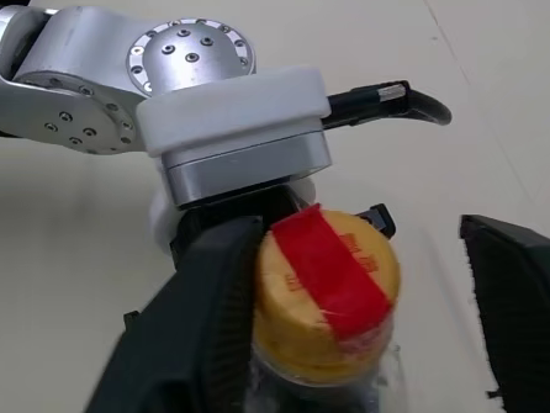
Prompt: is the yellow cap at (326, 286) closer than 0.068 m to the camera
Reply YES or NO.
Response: NO

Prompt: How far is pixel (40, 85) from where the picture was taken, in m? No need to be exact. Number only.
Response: 0.21

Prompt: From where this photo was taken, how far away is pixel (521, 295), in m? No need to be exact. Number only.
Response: 0.07

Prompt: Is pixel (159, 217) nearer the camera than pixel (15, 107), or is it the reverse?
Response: pixel (159, 217)

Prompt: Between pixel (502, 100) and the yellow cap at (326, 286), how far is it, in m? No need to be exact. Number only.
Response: 0.36

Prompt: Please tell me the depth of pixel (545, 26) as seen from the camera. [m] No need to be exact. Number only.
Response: 0.45

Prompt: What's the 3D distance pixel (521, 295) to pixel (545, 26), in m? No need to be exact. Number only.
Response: 0.48

